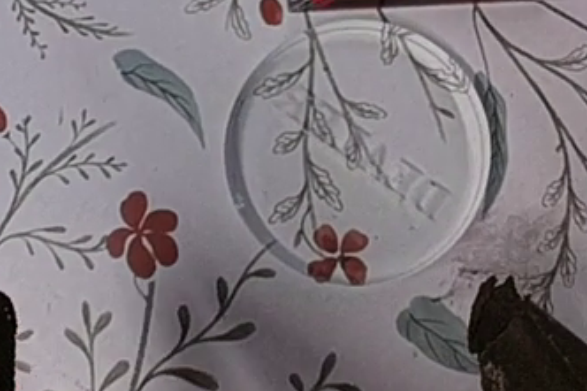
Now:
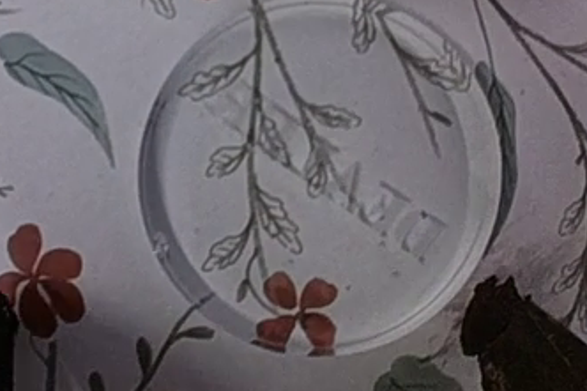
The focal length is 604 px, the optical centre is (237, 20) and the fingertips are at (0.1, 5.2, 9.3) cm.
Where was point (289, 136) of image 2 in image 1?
[333, 124]
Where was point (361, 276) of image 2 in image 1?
[386, 229]
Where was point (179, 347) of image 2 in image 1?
[249, 284]
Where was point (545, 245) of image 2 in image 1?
[530, 213]
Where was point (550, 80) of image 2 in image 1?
[535, 86]
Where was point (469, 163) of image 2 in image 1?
[468, 146]
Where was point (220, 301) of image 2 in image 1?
[281, 246]
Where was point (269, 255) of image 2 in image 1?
[318, 212]
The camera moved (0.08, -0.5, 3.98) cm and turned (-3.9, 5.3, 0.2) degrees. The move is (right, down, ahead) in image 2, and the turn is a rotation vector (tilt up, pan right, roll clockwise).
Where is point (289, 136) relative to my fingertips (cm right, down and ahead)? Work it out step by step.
In image 1: (333, 124)
Lens distortion: small
With the camera's turn undone = (333, 124) rotated by (3.9, -5.3, -0.2) degrees = (276, 81)
Parallax in y = 81 - 136 = -55 px
Pixels from centre = 81 - 20 = 61 px
Depth = (focal length * move down - pixels from centre * move ahead) / parallax = (604 * (-0.5) - 61 * 3.98) / (-55) = (-302 - 242.78) / (-55) = -544.78 / (-55) = 9.9 cm
Right of the camera = (x - centre x) * depth / focal length = (289 - 237) * 9.9 / 604 = 0.9 cm
Down from the camera = (y - centre y) * depth / focal length = (136 - 20) * 9.9 / 604 = 1.9 cm
From the fingertips = (right, down, depth) - fingertips = (0.9, 1.9, 9.9) - (0.1, 5.2, 9.3) = (0.8, -3.3, 0.6) cm
Between the fingers? no
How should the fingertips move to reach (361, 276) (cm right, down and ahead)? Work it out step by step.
In image 1: (386, 229)
Lens distortion: large, but it has little effect on this depth
With the camera's turn undone = (386, 229) rotated by (3.9, -5.3, -0.2) degrees = (326, 180)
Parallax in y = 180 - 276 = -96 px
Pixels from centre = 180 - 20 = 160 px
Depth = (focal length * move down - pixels from centre * move ahead) / parallax = (604 * (-0.5) - 160 * 3.98) / (-96) = (-302 - 636.8) / (-96) = -938.8 / (-96) = 9.8 cm
Right of the camera: about 2.2 cm
Down from the camera: about 4.5 cm
From the fingertips = (right, down, depth) - fingertips = (2.2, 4.5, 9.8) - (0.1, 5.2, 9.3) = (2.1, -0.7, 0.5) cm
Between the fingers? maybe
